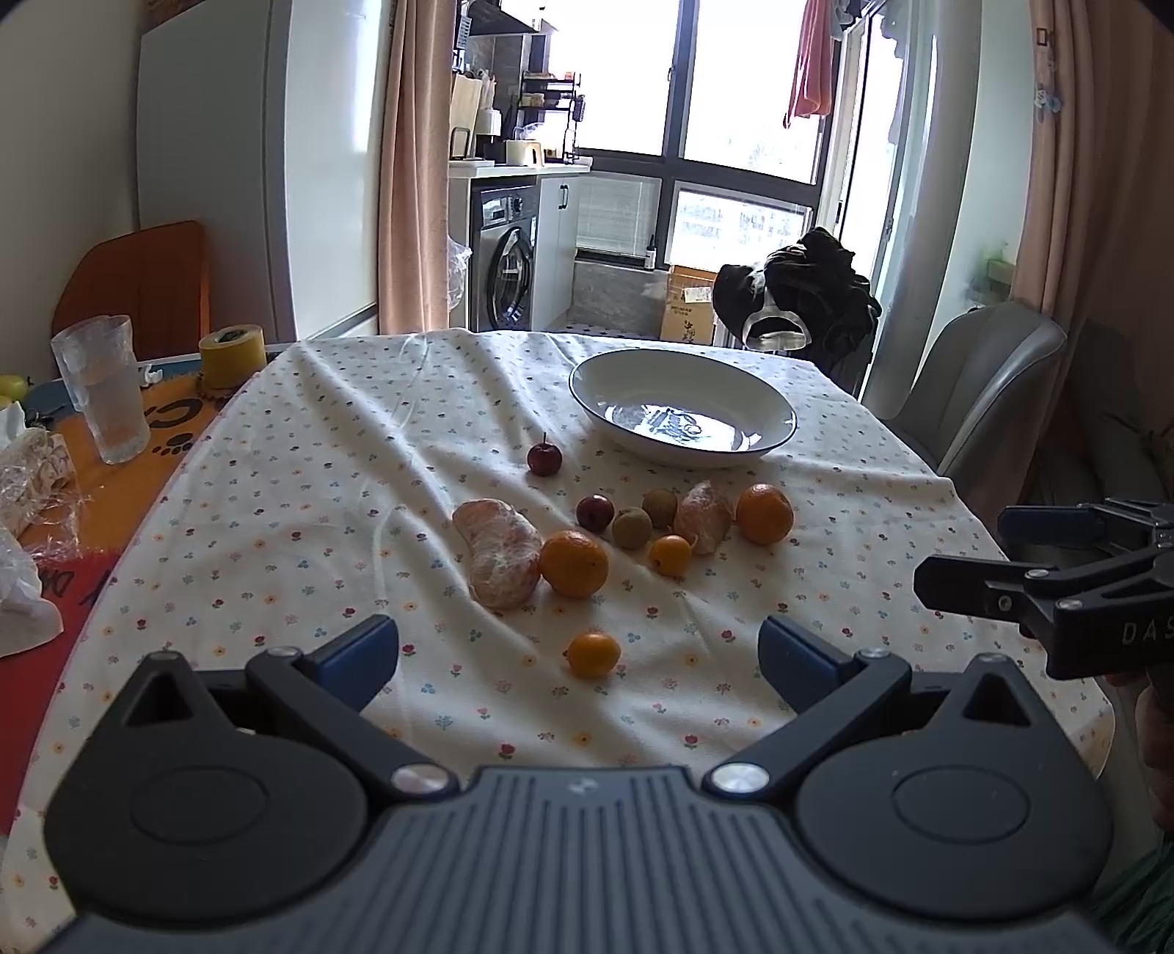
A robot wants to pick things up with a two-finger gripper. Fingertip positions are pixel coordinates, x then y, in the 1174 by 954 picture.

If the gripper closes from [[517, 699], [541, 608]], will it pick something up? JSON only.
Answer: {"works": false, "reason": "misses"}

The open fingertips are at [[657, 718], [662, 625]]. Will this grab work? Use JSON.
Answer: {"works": false, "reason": "misses"}

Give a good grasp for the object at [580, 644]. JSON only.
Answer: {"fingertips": [[550, 667], [630, 650]]}

